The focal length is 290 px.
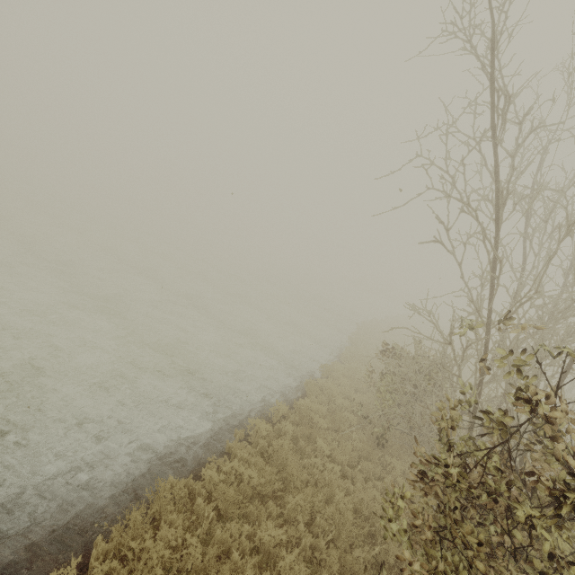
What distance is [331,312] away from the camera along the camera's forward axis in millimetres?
29500

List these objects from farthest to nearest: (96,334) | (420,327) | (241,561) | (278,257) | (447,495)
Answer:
1. (278,257)
2. (420,327)
3. (96,334)
4. (241,561)
5. (447,495)

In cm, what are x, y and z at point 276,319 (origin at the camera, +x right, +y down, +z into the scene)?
(-83, 236, 2125)

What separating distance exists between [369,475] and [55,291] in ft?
50.8

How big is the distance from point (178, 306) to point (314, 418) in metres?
11.4

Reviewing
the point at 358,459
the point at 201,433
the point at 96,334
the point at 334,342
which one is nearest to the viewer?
the point at 201,433

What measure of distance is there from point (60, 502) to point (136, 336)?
25.4 ft

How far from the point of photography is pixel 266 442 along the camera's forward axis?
8.00m

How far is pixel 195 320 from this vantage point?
16234mm

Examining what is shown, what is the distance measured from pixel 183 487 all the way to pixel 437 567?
180 inches

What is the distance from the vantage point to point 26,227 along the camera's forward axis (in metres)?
21.4

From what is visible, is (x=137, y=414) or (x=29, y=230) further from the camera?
(x=29, y=230)

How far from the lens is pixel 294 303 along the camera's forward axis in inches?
1093

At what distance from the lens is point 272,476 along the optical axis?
21.2 feet

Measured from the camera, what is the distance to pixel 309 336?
1984 cm

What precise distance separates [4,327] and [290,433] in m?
10.4

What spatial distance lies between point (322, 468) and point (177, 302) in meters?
13.6

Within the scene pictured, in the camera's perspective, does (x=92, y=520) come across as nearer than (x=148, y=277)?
Yes

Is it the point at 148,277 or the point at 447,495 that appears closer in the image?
the point at 447,495

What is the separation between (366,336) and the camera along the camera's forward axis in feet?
71.4
